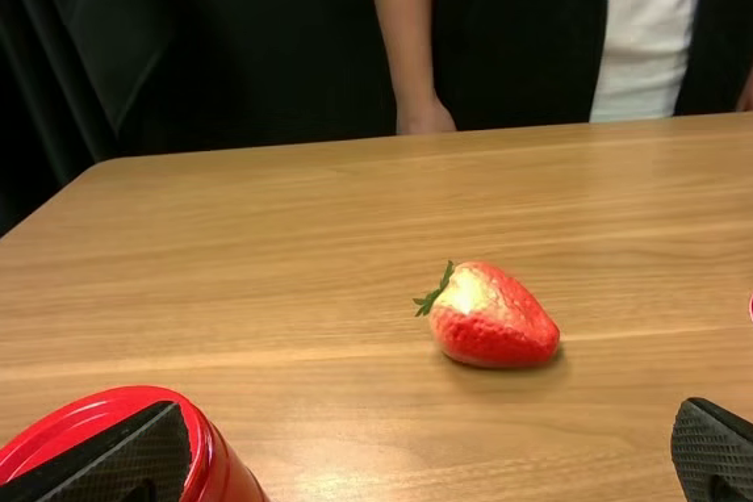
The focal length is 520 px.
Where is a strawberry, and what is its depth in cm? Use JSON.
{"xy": [489, 322], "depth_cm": 27.8}
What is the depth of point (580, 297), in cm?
34.6
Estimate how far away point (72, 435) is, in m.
0.126
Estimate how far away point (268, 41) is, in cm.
59.9
